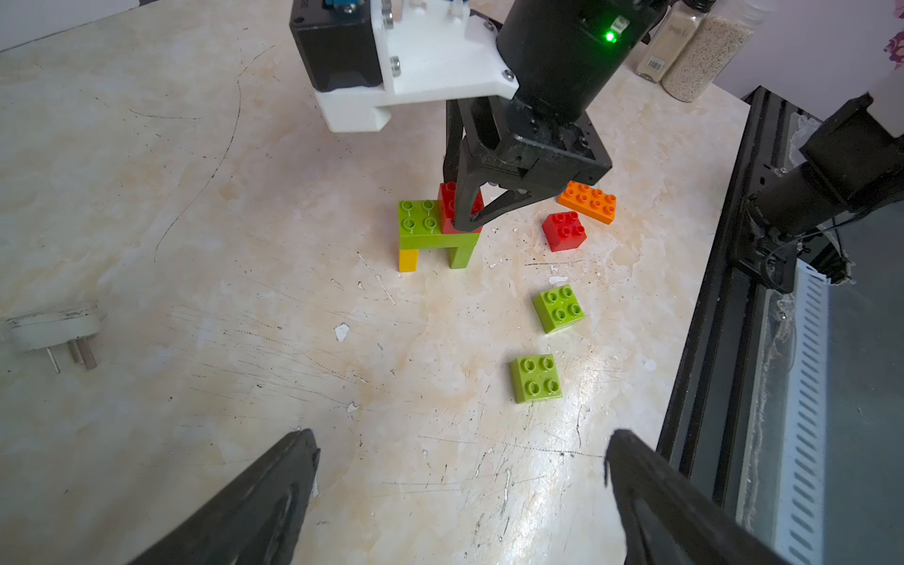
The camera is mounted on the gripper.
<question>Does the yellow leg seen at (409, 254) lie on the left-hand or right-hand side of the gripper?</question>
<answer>Left.</answer>
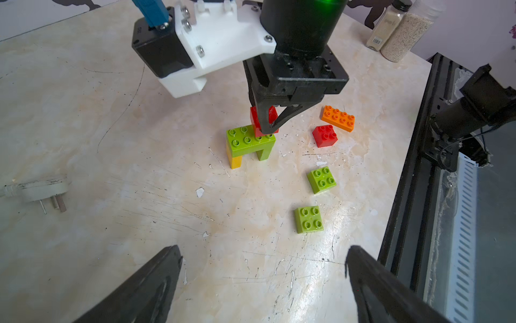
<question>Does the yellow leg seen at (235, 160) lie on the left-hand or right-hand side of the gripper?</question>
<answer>Left.</answer>
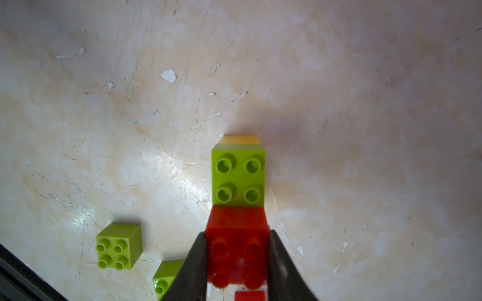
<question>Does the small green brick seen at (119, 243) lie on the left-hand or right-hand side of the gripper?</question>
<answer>Left.</answer>
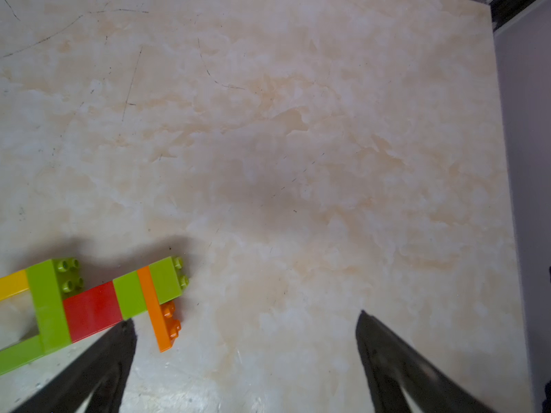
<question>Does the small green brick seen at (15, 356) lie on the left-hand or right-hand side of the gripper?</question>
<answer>Left.</answer>
